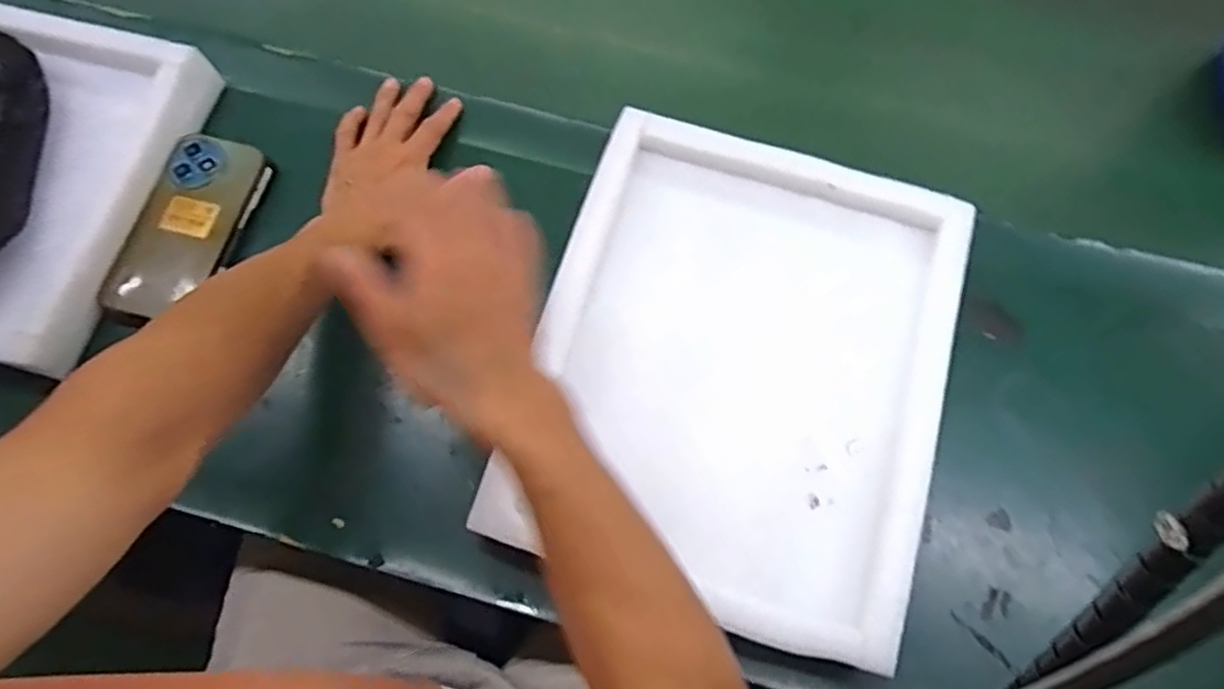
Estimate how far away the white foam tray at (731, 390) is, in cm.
52.8
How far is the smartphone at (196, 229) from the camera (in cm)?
57.6
